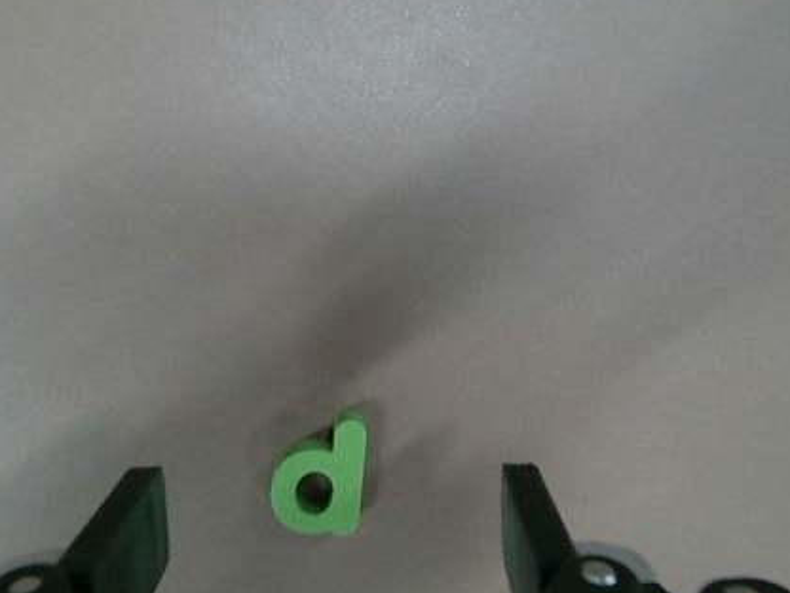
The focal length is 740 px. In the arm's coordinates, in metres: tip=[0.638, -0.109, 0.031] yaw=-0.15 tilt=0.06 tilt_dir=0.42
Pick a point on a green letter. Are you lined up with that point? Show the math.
Green letter: pixel (323, 478)
Going straight down, the gripper lands at: (334, 437)
Gap right in the picture ≈ -0.003 m
Gap up in the picture ≈ -0.014 m
Picture right, in the arm's axes = (cos(yaw), sin(yaw)) = (cos(-0.15), sin(-0.15)) = (0.989, -0.149)
Picture up, in the arm's axes = (-sin(yaw), cos(yaw)) = (0.149, 0.989)
Move = gap right * picture right + gap up * picture up = -0.003 * (0.989, -0.149) + (-0.014) * (0.149, 0.989) = (-0.005, -0.013) m
Target = tip + move = (0.638, -0.109) + (-0.005, -0.013) = (0.633, -0.122) m
Length of the move = sqrt((-0.005)^2 + (-0.013)^2) = 0.014 m
Lined up (within 0.02 m)? 0.014 < 0.02, so yes
